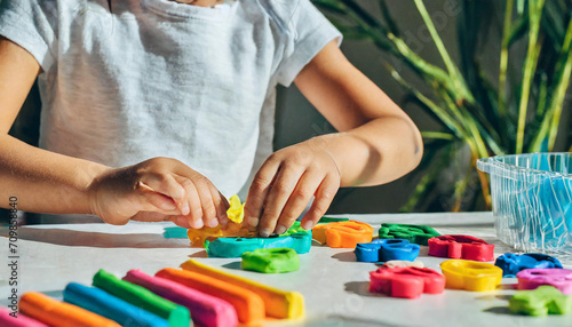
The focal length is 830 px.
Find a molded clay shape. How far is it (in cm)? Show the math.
Position in the image: (267, 293)
Endpoints: (187, 261), (303, 311)
Apparent size = √((303 - 187)² + (311 - 261)²) = 126 px
True size ≈ 7.9 cm
Distance = focal length × true size / apparent size = 830 × 7.9 / 126 = 52.0 cm
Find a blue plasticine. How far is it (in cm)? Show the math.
Position in the image: (259, 242)
Endpoints: (206, 248), (311, 240)
Apparent size = √((311 - 206)² + (248 - 240)²) = 105 px
True size ≈ 8.1 cm
Distance = focal length × true size / apparent size = 830 × 8.1 / 105 = 64.0 cm
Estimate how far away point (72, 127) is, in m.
0.95
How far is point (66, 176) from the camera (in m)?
0.74
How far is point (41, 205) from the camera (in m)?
0.78
